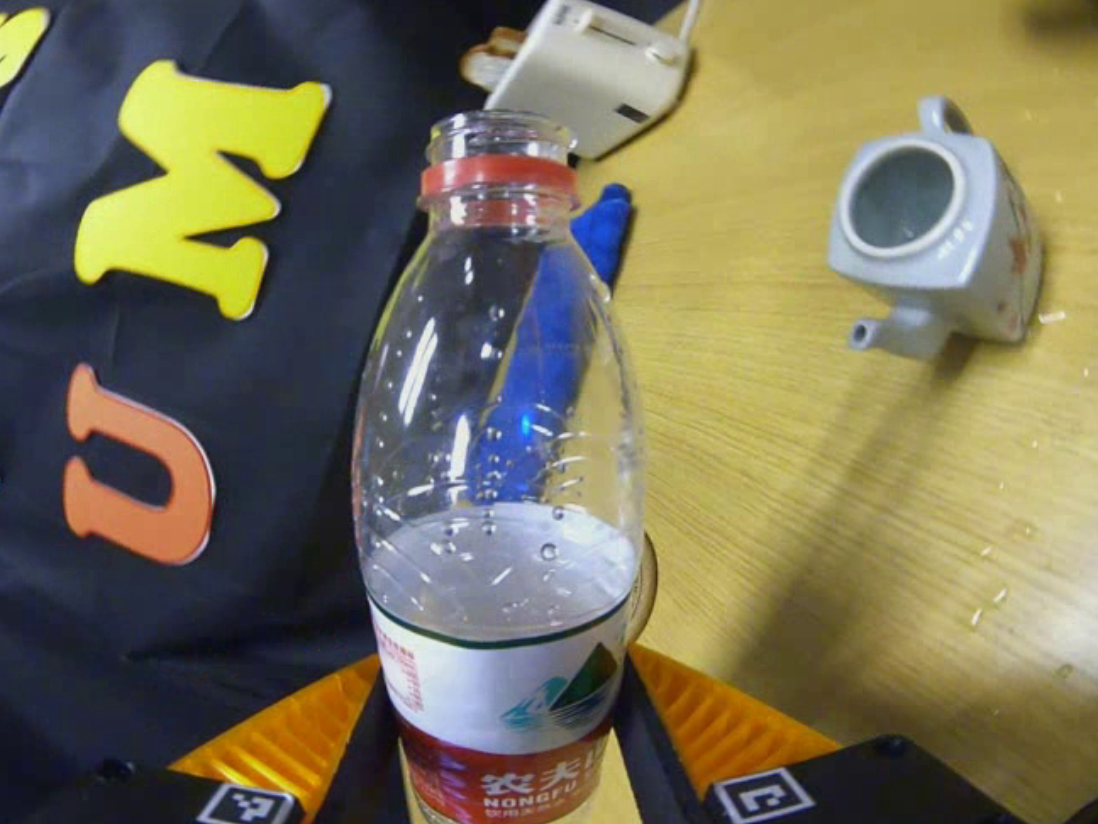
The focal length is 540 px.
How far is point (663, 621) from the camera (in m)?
0.244
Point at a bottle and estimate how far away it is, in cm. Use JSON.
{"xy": [499, 434], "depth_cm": 8.9}
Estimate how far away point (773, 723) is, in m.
0.089
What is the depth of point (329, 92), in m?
0.522
